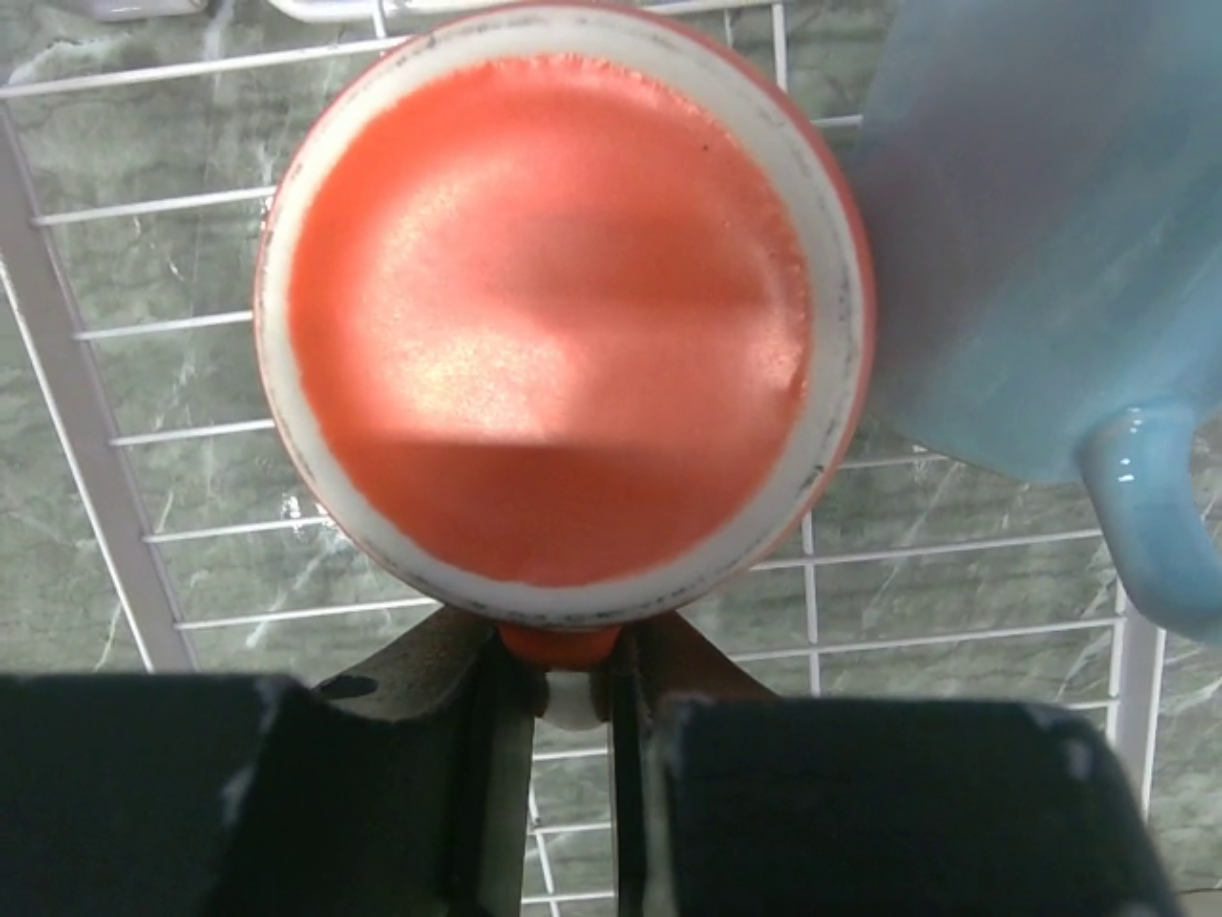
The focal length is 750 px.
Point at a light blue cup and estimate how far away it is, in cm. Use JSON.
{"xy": [1024, 339], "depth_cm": 11.2}
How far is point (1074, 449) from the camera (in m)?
0.12
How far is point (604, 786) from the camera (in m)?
0.27
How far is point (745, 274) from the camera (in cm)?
8.0
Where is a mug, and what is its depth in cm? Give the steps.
Location: (566, 295)
Edge pixels: (343, 93), (782, 532)
Apparent span = sqrt((782 - 343)**2 + (532 - 93)**2) = 621 px
Real span ~ 6.9 cm
Distance = focal length * real span / apparent span = 750 * 6.9 / 621 = 8.3 cm
